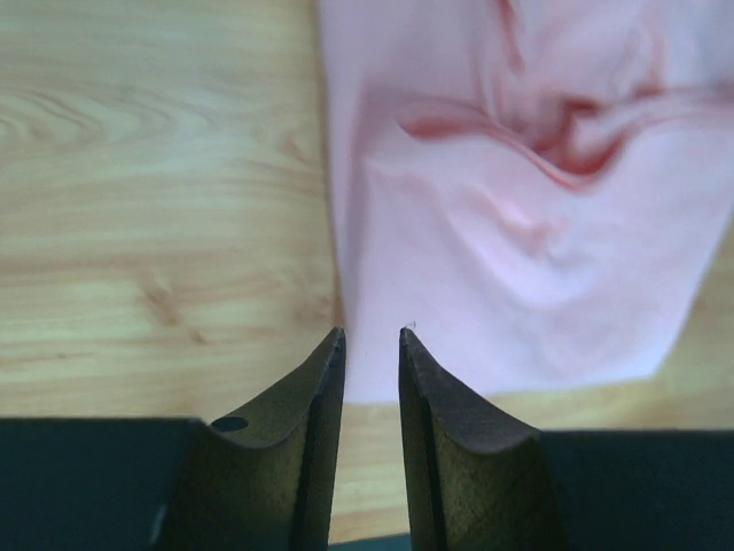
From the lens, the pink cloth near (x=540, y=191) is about 9.8 in away.
